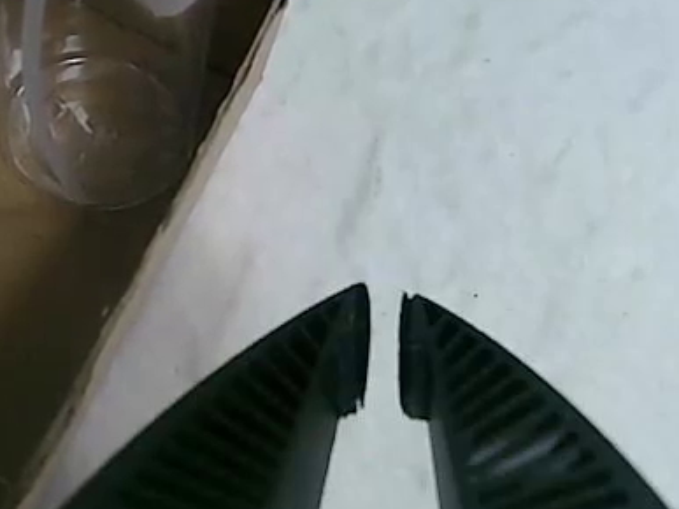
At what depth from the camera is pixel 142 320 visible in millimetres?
181

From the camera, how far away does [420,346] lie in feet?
0.392

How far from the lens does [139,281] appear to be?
137 mm

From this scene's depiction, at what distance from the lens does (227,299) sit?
188 mm

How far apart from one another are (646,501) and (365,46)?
17.2cm

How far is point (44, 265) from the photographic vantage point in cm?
17.8

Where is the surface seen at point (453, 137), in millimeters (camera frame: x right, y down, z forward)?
(33, -34, 226)

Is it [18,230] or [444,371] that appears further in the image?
[18,230]

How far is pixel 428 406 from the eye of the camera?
0.116m

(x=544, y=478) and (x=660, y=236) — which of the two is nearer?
(x=544, y=478)

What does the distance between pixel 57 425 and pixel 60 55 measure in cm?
9.2

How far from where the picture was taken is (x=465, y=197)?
0.713ft

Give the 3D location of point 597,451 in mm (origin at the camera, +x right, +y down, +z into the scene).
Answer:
(31, 24, 94)

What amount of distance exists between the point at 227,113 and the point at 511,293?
0.325ft

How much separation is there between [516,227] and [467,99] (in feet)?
0.143

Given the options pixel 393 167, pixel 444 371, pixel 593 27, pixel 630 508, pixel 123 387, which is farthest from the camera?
pixel 593 27

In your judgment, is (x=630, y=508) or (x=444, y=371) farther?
(x=444, y=371)

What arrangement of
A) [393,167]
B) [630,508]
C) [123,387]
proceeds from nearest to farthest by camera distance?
[630,508], [123,387], [393,167]

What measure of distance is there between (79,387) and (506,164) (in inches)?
5.59

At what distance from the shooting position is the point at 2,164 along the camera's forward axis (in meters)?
0.185

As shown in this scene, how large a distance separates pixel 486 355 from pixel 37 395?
97 mm

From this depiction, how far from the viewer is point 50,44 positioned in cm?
17.6

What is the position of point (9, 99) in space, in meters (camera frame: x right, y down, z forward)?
(-0.072, -0.034, 0.183)
